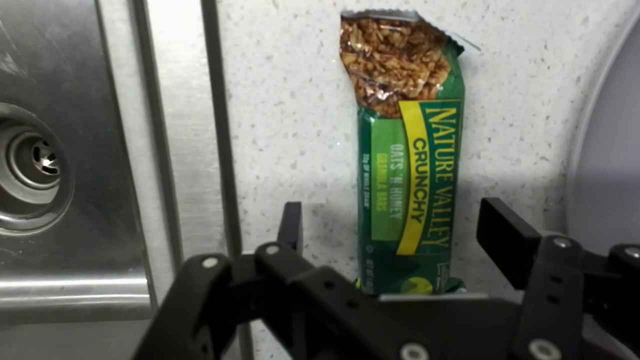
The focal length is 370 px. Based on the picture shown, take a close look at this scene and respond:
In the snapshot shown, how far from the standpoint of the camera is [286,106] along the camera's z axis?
0.550 feet

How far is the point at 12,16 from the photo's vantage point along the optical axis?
25.5cm

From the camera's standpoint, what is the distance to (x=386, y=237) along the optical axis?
0.163 m

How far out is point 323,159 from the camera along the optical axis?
0.174 meters

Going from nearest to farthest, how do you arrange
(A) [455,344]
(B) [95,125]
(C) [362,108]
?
(A) [455,344] → (C) [362,108] → (B) [95,125]

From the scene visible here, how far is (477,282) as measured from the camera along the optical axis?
189 mm

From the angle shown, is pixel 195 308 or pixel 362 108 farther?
pixel 362 108

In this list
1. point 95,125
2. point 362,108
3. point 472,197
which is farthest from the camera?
point 95,125

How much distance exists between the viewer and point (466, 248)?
185 millimetres

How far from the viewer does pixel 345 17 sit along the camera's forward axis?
152mm

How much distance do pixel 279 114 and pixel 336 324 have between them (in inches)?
4.30

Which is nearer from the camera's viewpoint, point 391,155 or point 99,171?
point 391,155

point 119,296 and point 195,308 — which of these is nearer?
point 195,308

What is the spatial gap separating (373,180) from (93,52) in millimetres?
231

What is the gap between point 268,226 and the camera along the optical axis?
0.602ft

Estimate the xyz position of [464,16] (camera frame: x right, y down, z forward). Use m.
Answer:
(0.061, -0.070, 0.157)

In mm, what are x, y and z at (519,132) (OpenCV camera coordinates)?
(91, -22, 169)

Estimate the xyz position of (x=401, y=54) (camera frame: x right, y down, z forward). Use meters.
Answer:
(0.032, -0.051, 0.149)

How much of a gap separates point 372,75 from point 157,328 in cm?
11.6

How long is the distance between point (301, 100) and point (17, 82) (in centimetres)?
24.1

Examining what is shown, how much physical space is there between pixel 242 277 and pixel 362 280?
7.7 centimetres

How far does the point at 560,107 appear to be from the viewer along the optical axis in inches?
6.53
